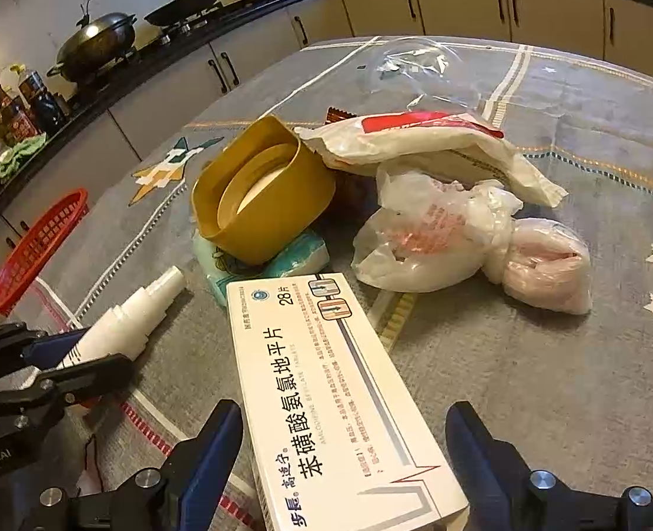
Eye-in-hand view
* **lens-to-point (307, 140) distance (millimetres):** 145
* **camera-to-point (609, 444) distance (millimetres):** 86
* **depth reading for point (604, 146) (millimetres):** 187
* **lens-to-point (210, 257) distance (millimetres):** 184
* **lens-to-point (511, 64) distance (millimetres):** 305
